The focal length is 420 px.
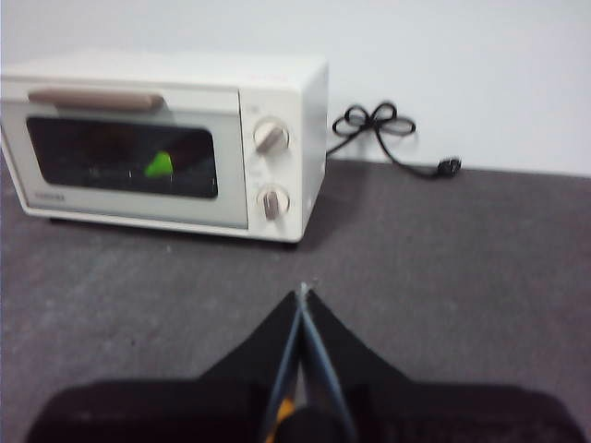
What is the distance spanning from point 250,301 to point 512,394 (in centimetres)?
38.6

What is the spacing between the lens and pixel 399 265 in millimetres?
495

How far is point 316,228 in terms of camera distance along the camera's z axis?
56.7 centimetres

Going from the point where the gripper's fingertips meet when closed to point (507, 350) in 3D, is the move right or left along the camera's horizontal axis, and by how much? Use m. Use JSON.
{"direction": "right", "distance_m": 0.185}

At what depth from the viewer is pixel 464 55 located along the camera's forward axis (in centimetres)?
70.2

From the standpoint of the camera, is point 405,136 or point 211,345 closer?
point 211,345

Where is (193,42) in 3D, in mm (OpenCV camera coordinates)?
(-202, -328, 772)

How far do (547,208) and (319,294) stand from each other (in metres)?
0.42

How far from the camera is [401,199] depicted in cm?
65.6

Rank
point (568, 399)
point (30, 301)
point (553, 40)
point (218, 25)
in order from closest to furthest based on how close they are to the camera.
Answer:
1. point (568, 399)
2. point (30, 301)
3. point (553, 40)
4. point (218, 25)

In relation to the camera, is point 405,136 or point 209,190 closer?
point 209,190

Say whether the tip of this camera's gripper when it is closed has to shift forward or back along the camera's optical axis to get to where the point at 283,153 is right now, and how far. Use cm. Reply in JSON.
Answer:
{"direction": "forward", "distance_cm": 29.9}

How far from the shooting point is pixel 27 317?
40.3 cm

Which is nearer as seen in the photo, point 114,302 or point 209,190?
point 114,302

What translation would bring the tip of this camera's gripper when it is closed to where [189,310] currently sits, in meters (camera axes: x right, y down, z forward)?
(-0.113, 0.064, 0.282)

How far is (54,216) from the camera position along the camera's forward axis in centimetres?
53.1

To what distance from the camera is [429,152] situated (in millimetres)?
791

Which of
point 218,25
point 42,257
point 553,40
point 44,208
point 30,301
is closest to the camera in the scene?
point 30,301

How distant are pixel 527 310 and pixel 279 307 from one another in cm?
39.8

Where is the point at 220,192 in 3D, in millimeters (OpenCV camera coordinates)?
(-94, -32, 472)

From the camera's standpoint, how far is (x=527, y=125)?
736 millimetres

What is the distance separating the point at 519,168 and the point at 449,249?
14.00 inches

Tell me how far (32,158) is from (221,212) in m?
0.23

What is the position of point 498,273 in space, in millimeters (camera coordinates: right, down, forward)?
(226, 62, 484)

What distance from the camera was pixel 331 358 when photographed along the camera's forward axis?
8.8 cm

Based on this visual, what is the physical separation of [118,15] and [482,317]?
31.00 inches

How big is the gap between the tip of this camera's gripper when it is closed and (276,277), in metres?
0.34
